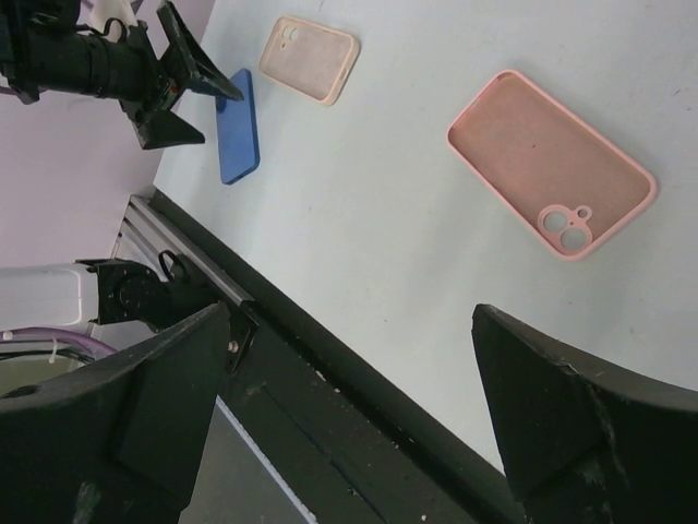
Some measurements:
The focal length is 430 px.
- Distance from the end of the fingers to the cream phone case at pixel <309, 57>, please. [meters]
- Around 0.422 m.
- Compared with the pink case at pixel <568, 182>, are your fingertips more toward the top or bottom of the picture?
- Bottom.
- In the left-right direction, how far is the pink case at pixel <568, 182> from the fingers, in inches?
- 6.0 in right.
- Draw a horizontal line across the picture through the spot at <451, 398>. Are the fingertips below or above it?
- Above.
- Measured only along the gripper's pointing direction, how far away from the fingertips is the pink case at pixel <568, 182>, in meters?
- Around 0.151 m.
